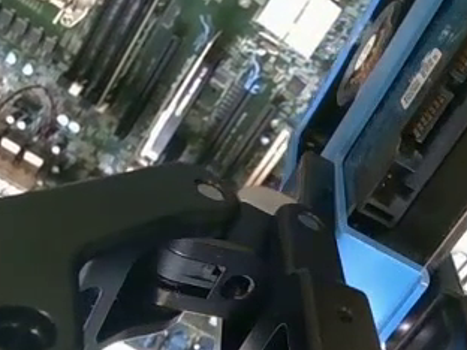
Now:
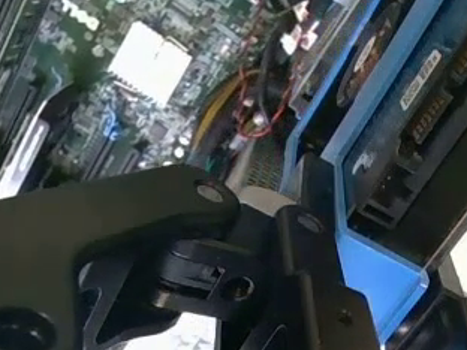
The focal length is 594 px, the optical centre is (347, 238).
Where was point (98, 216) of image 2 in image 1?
on the gripper
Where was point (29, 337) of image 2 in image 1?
on the gripper
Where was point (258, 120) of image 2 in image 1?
hidden
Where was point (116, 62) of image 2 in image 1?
[263, 12]
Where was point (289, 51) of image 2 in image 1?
out of view
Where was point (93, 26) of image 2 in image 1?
out of view
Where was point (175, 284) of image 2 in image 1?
on the gripper
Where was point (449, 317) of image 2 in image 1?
on the gripper
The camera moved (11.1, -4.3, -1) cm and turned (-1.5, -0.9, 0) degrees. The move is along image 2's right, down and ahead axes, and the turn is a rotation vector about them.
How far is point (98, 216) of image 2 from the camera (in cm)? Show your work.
In image 1: it moves with the camera, so can't triangulate
Depth by eye ≈ 8.7 cm
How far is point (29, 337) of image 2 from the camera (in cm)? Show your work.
In image 1: it moves with the camera, so can't triangulate
Depth by eye ≈ 6.7 cm
